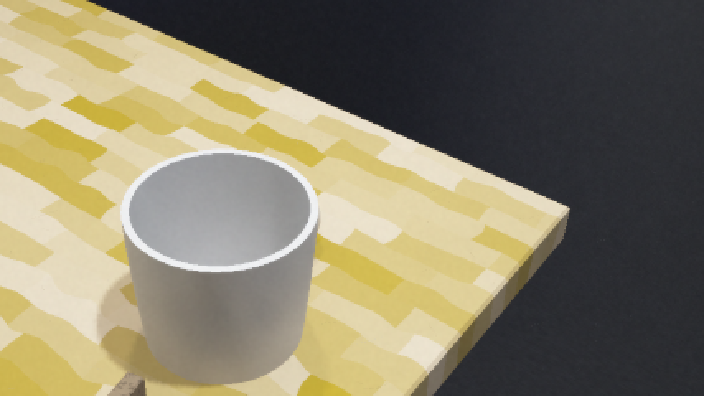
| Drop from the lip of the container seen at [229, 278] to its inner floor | 0.08 meters |
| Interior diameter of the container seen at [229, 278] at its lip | 0.09 meters |
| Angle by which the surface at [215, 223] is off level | 86 deg |
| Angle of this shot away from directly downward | 52 deg |
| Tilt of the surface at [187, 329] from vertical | 4 deg |
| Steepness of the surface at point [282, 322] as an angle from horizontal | 86 deg |
